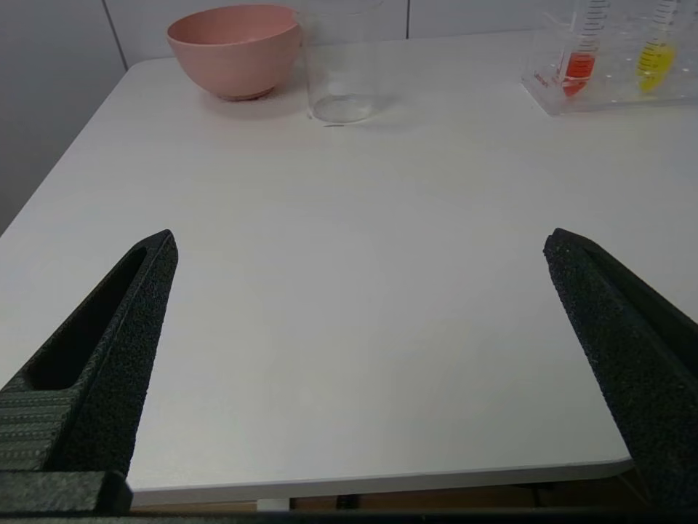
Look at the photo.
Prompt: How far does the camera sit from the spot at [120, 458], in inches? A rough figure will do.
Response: Approximately 3 inches.

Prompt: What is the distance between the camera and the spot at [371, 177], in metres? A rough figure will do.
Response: About 0.40 metres.

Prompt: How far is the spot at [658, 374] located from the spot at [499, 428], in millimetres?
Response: That's roughly 166 millimetres.

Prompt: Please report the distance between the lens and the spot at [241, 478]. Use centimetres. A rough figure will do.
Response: The camera is 22 centimetres from the spot at [241, 478].

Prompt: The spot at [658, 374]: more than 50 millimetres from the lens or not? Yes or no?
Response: Yes.

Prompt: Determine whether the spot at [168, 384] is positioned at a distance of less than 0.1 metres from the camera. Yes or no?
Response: No.

